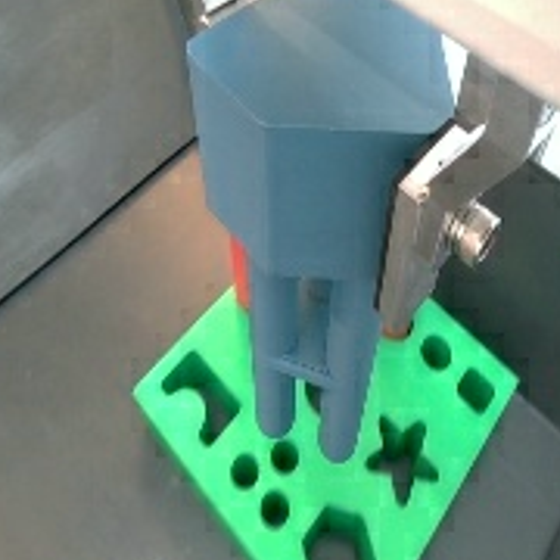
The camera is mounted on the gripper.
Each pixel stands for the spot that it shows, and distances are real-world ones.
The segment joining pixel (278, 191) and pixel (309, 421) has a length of 27.4 centimetres.
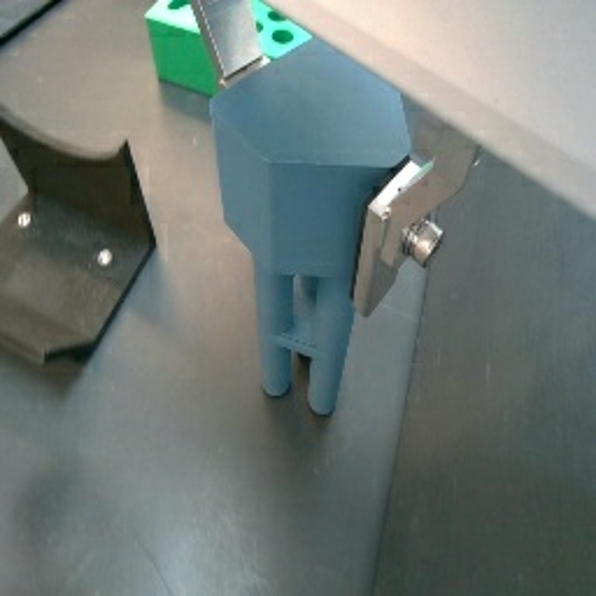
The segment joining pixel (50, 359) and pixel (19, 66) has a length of 32.3 centimetres.
